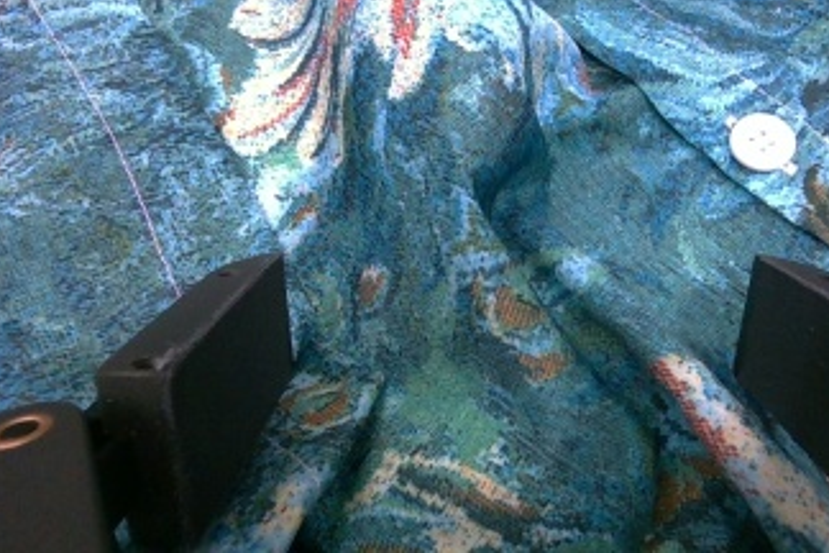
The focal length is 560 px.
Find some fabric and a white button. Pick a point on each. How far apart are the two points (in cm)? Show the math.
Fabric: pixel (426, 111), depth ≈ 10.9 cm
White button: pixel (761, 134), depth ≈ 11.4 cm
Gap across the image ≈ 6.9 cm
Depth gap = 11.4 - 10.9 = 0.5 cm
Straight-line distance = √(gap across the image² + depth gap²) = √(6.9² + 0.5²) = 6.9 cm
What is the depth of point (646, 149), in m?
0.114
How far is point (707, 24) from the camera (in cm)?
12.5
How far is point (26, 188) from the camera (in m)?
0.098
